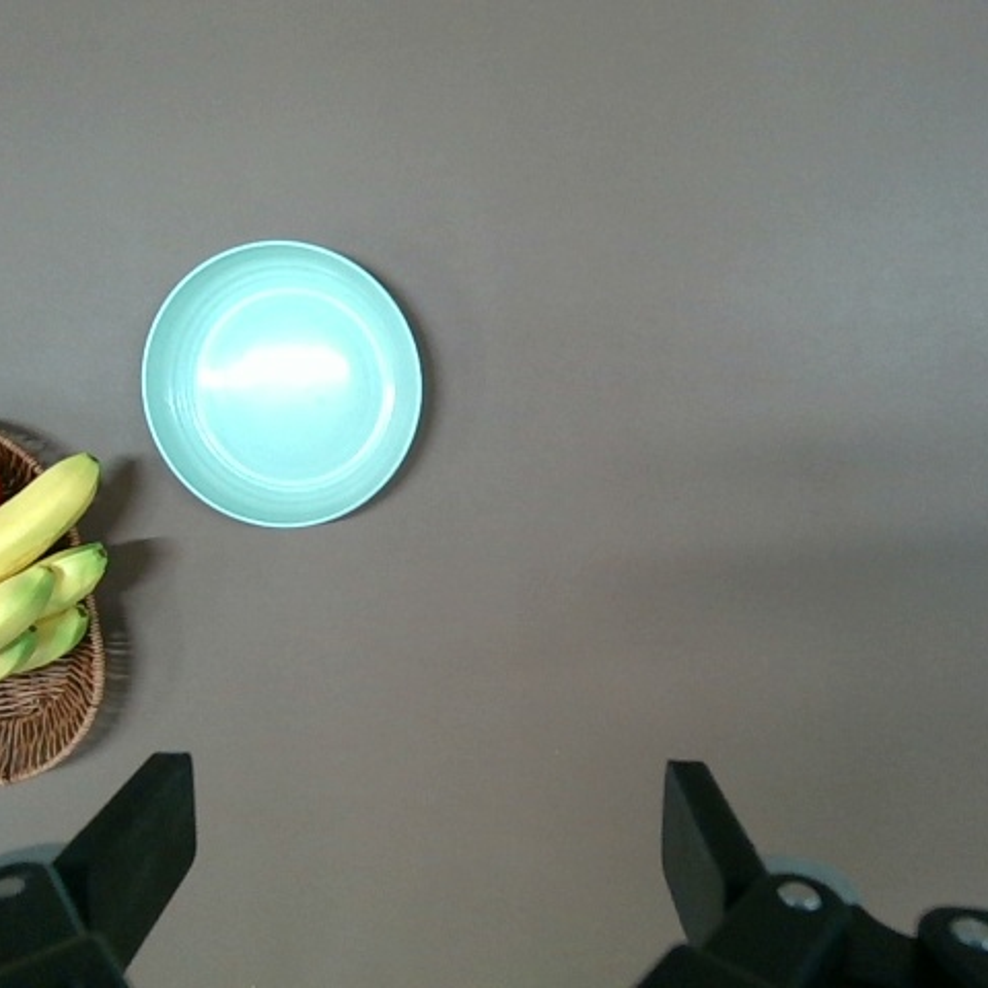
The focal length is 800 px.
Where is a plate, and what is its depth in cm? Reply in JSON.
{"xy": [283, 371], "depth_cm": 57.2}
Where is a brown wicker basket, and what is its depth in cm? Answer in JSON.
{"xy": [1, 735], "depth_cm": 61.5}
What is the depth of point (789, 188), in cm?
54.5
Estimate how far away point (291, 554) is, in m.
0.599
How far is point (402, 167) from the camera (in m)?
0.555
